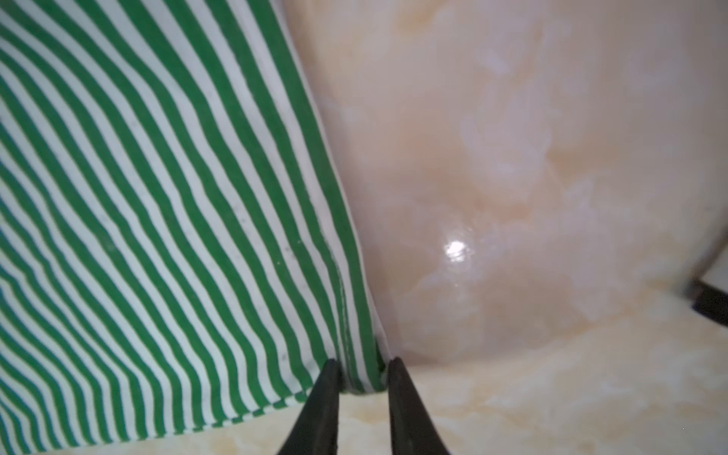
Tell me the distance from the camera to the spot at pixel 361,148. [millimetres]

About 77 mm from the camera.

Say the depth of the spot at pixel 431,172. [millimetres]

Roughly 78 mm.

Depth to the spot at pixel 178,139, please. [millimetres]

75 mm from the camera.

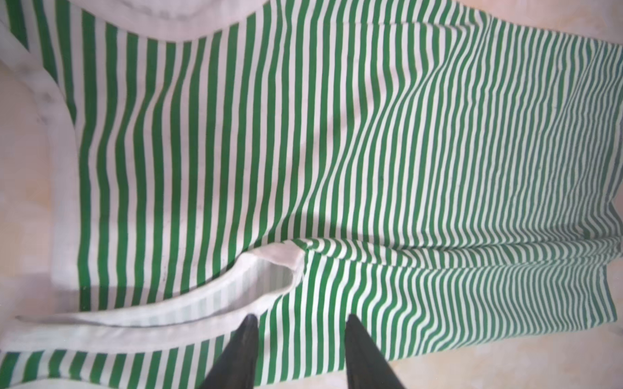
Tell me the distance from the camera to the spot at pixel 405,131. [millimetres]

About 187 mm from the camera.

Say the depth of the spot at pixel 49,210. [millimetres]

Roughly 120 mm.

Depth to the spot at pixel 504,367, please. [millimetres]

259 mm from the camera.

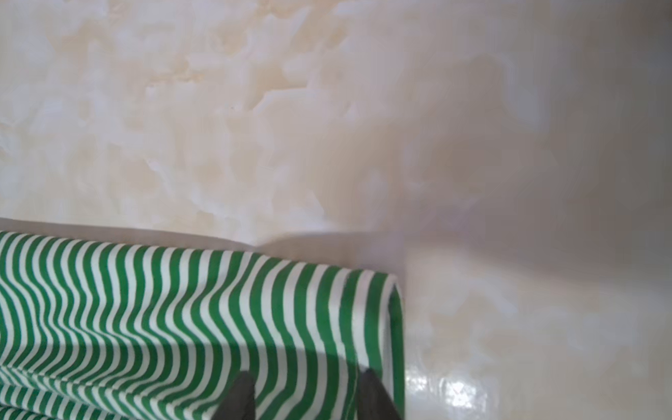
Tell me the distance from the camera to the spot at pixel 297,135. [millimetres]

About 140 mm from the camera.

Say the depth of the spot at pixel 227,363. [millimetres]

Roughly 154 mm.

Depth to the spot at pixel 108,393, please. [millimetres]

162 mm from the camera.

